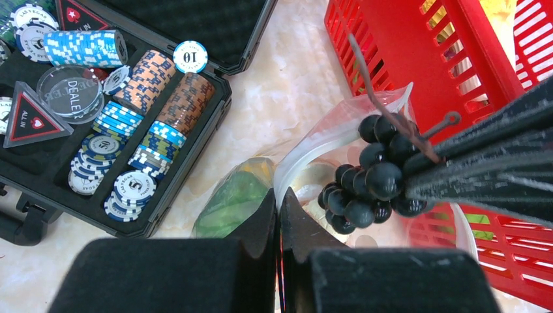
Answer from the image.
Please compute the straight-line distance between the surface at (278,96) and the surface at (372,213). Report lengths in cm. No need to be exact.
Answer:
Around 28 cm.
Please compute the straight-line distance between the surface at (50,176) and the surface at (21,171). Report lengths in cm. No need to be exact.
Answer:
Around 3 cm.
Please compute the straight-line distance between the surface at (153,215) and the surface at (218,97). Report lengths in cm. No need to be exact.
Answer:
Around 15 cm.
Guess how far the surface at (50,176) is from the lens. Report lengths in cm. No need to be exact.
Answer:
I'd say 28 cm.
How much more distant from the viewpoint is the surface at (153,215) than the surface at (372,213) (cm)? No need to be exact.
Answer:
Just about 14 cm.
